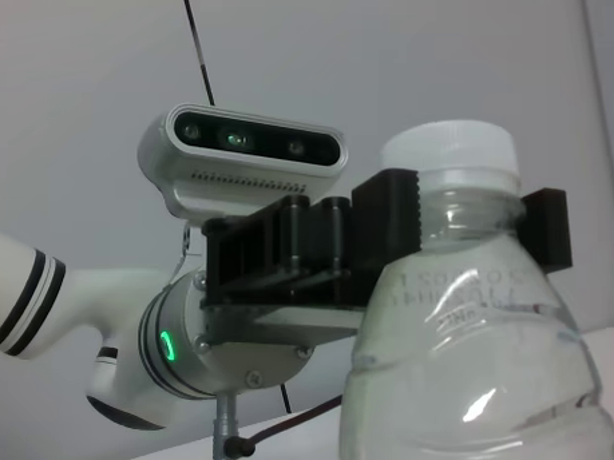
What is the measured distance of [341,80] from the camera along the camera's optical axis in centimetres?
77.6

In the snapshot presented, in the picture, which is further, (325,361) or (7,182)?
(325,361)

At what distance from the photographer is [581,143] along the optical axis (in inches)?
32.12

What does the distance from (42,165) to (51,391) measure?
21.5 centimetres

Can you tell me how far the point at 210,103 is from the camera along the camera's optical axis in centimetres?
76.5

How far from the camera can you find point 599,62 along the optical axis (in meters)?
0.79

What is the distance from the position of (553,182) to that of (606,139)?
65 mm

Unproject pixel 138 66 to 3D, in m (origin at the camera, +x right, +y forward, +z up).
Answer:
(-0.154, 0.739, 0.150)

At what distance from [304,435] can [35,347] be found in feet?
1.23

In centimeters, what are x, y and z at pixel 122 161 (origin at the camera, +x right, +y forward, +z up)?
(-17.2, 75.1, 6.4)

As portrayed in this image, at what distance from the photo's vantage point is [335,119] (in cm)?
78.3

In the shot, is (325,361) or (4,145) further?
(325,361)

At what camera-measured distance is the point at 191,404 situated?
80.4 cm

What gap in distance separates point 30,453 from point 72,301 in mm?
410

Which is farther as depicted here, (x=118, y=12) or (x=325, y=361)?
(x=325, y=361)

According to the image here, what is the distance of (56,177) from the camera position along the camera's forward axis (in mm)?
742

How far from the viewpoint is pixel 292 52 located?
0.76 meters
